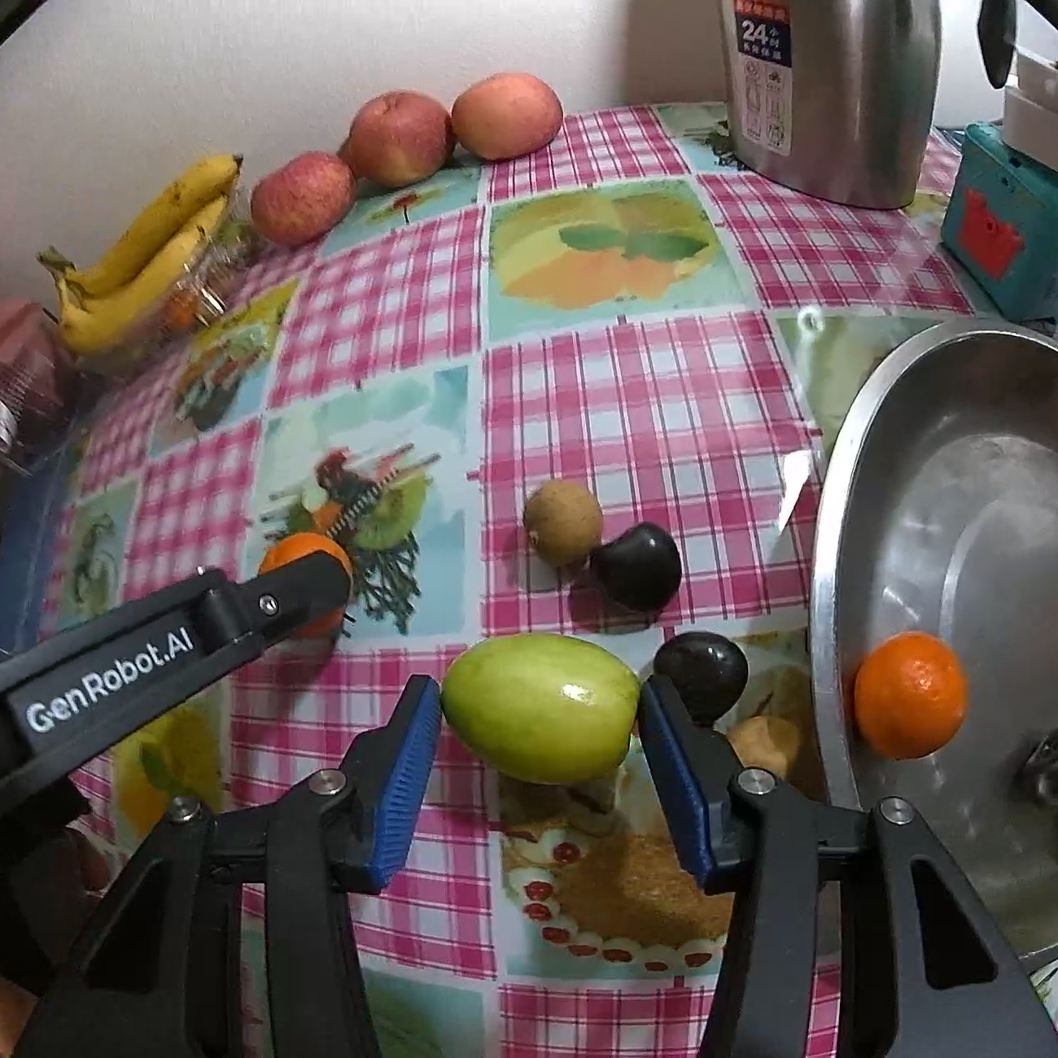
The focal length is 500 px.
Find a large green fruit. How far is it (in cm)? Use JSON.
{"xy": [542, 706], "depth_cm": 11.2}
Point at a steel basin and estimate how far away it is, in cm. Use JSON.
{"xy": [835, 522], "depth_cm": 11.7}
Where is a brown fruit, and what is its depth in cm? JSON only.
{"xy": [562, 522], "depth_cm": 14.9}
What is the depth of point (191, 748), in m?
0.188
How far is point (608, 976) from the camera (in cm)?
12.1
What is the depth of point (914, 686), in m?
0.101
